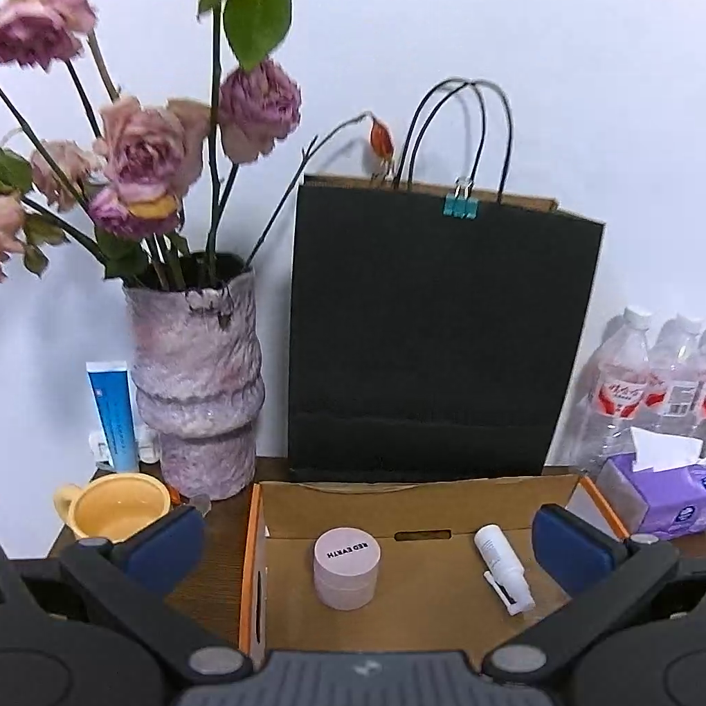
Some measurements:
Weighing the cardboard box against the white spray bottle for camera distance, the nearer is the cardboard box.
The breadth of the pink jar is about 2 inches.
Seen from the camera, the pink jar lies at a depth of 16 inches.
